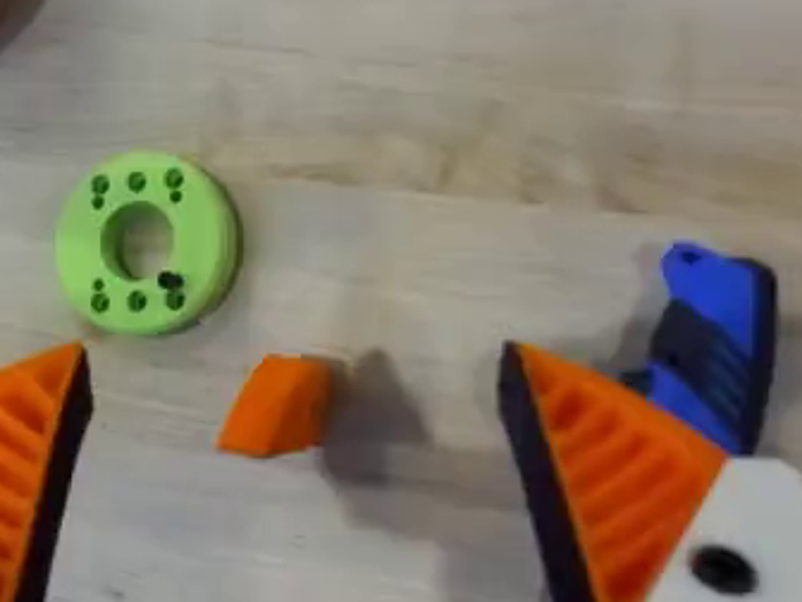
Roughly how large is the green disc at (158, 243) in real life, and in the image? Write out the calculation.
Real span ~ 9.0 cm
Edge pixels: (56, 243), (237, 243)
Span in the image = 237 - 56 = 181 px
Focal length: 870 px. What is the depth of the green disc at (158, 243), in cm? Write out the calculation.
Depth = focal length * real span / span in the image = 870 * 9.0 / 181 = 43.3 cm
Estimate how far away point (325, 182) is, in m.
0.414
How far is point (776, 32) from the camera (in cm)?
37.1
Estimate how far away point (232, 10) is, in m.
0.432
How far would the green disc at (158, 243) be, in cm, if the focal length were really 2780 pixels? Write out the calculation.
Depth = focal length * real span / span in the image = 2780 * 9.0 / 181 = 138.2 cm
